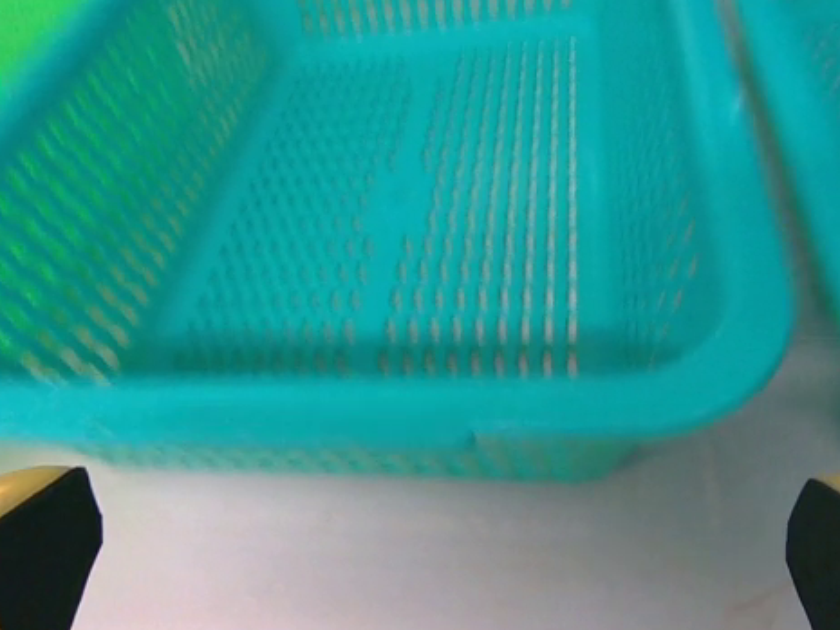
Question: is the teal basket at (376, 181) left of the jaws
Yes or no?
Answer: Yes.

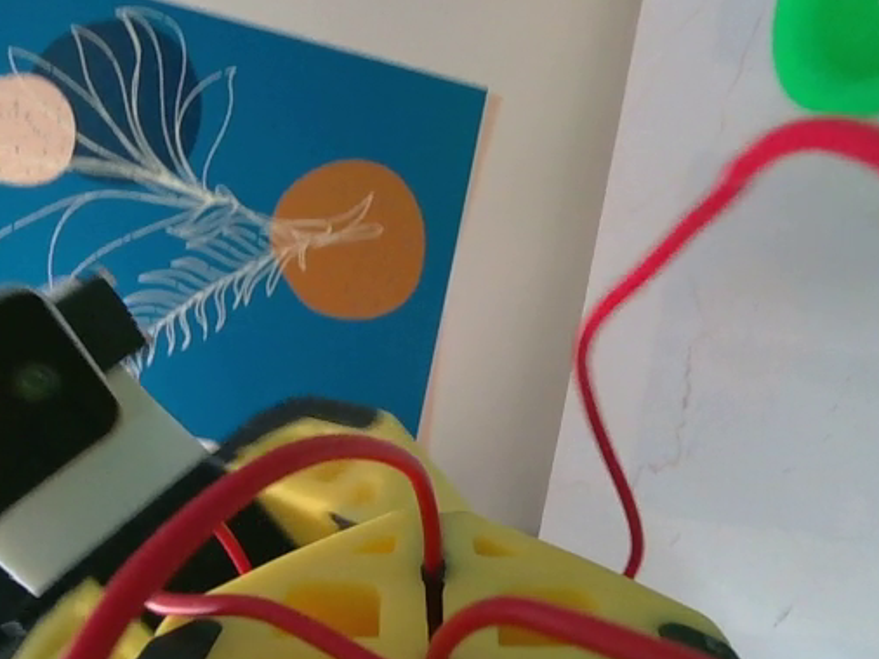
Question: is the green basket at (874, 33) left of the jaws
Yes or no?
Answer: No.

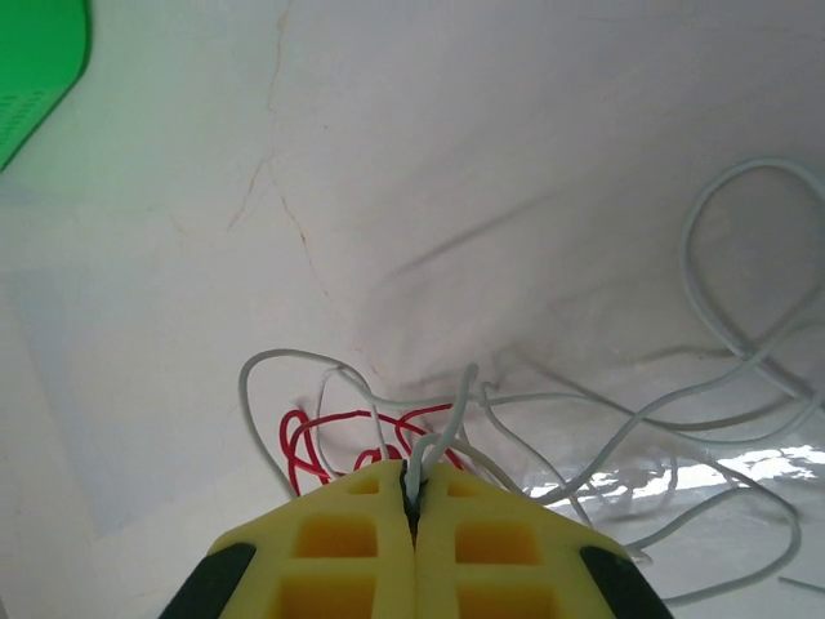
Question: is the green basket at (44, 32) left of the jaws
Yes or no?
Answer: Yes.

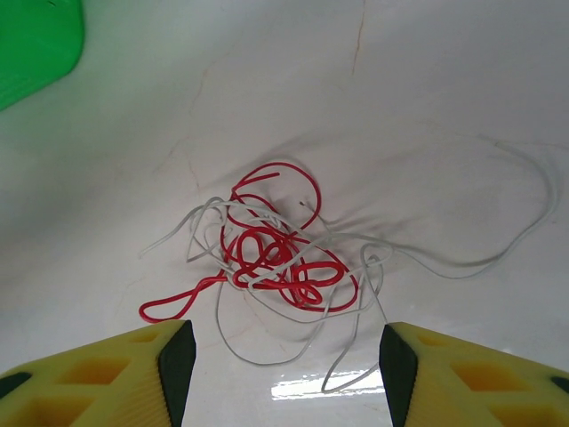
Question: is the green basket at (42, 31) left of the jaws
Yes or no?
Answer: Yes.

